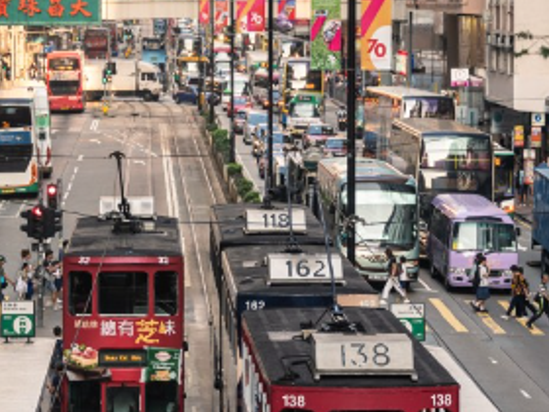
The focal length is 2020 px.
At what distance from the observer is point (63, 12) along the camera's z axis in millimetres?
73457

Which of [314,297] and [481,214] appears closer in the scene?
[314,297]

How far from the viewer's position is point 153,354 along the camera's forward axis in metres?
30.4

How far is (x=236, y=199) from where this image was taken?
240 feet

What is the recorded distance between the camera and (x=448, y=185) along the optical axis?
7134cm

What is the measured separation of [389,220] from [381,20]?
756 cm

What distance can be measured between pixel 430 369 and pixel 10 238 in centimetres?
4812

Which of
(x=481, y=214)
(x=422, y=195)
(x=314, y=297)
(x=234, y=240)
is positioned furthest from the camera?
(x=422, y=195)

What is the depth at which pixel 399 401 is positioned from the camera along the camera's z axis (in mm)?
20985

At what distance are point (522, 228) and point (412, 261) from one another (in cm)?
1880

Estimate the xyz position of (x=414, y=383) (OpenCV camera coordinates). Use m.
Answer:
(1.46, 1.85, 21.12)

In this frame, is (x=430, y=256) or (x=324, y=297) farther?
(x=430, y=256)

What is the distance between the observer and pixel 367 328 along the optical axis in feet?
79.7

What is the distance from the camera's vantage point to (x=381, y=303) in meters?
30.0

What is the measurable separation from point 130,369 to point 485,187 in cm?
4199

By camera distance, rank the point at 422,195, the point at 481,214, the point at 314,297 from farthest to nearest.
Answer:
the point at 422,195, the point at 481,214, the point at 314,297

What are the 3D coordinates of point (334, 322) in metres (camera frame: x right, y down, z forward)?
(0.69, 1.34, 23.20)

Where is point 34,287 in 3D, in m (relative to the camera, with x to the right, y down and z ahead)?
(-6.43, 2.18, 53.97)

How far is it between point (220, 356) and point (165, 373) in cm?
285

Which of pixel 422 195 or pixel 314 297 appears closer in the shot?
pixel 314 297

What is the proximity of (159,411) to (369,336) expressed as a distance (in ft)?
31.6

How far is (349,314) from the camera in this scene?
83.4 feet

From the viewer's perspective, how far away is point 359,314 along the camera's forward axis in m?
25.5
